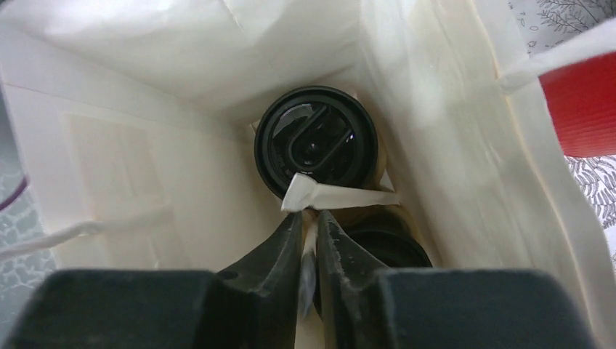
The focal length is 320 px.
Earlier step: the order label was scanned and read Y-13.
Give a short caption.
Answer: Gripper reaching into an open bag
Quick one: pixel x=602, y=126 nearer the lens than pixel x=45, y=295? True or false?
Answer: false
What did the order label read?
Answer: The order label read Y-13.
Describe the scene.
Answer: The camera looks down into an open, pale bag with round black-lidded items at the bottom. A whitish strip crosses the opening, and dark gripper fingers reach in from the lower edge. Something red and a patterned surface show at the right.
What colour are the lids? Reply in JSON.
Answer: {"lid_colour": "black"}
What is the depth value of the point located at x=345, y=195? Reply in plain English.
Answer: Close to 7.1 inches.
